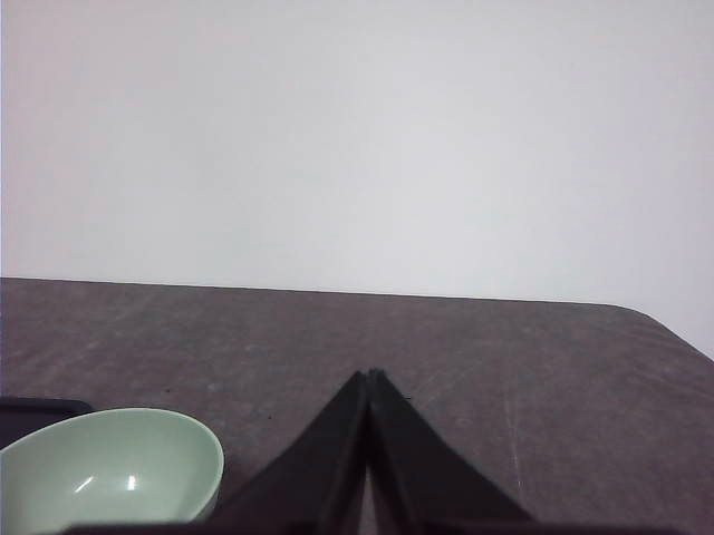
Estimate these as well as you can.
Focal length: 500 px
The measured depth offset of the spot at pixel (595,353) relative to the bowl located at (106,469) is 26.0cm.
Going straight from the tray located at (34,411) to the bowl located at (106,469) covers 12.7cm.
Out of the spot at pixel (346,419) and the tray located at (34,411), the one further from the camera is the tray located at (34,411).
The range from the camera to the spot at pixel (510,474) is 39.1cm.
